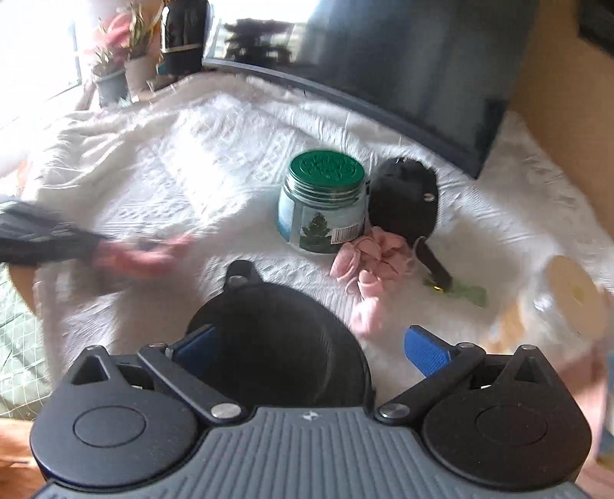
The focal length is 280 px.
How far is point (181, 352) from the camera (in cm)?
8.8
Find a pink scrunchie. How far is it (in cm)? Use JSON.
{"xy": [367, 264], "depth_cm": 23.5}
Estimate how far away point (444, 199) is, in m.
0.29
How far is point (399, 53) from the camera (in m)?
0.23
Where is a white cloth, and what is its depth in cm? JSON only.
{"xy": [201, 158], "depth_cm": 31.1}
